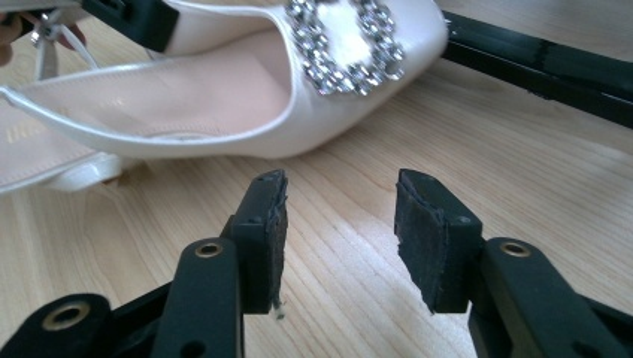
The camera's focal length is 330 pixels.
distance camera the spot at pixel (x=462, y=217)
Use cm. 7.3 cm
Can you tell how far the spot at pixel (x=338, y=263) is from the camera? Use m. 0.152 m
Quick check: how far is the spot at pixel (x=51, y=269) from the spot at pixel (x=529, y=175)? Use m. 0.263 m
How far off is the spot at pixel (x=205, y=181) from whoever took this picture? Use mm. 198 mm
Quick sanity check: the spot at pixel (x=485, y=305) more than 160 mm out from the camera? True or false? False
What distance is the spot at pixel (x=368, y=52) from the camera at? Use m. 0.139 m
